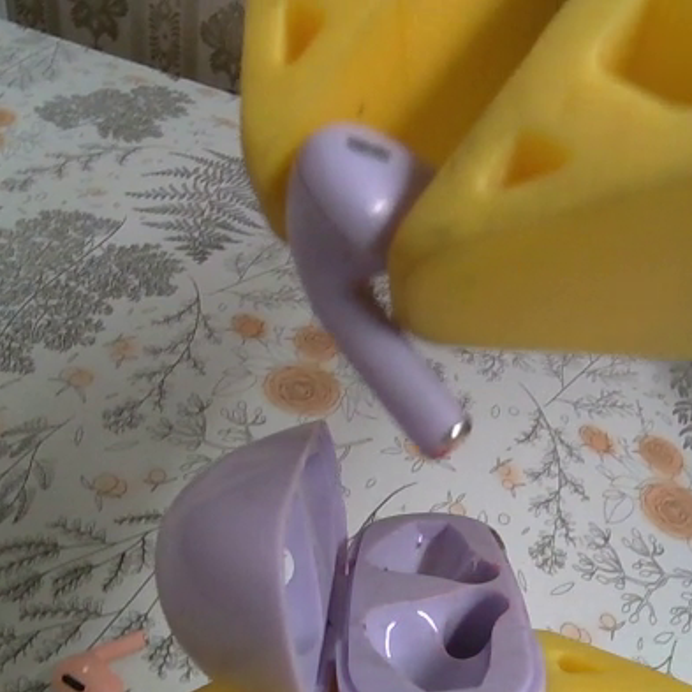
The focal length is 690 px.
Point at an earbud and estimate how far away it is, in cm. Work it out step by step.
Location: (358, 180)
Opposite edges: (348, 125), (391, 414)
Apparent size = √((391 − 348)² + (414 − 125)²) = 292 px
Real size ≈ 2.7 cm
Distance from the camera = focal length × real size ÷ apparent size = 690 × 2.7 ÷ 292 = 6.4 cm
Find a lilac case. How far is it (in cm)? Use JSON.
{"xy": [405, 615], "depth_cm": 7.2}
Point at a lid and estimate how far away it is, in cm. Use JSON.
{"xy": [252, 539], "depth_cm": 5.8}
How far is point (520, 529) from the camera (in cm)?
32.1
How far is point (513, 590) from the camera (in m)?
0.08
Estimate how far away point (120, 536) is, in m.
0.27
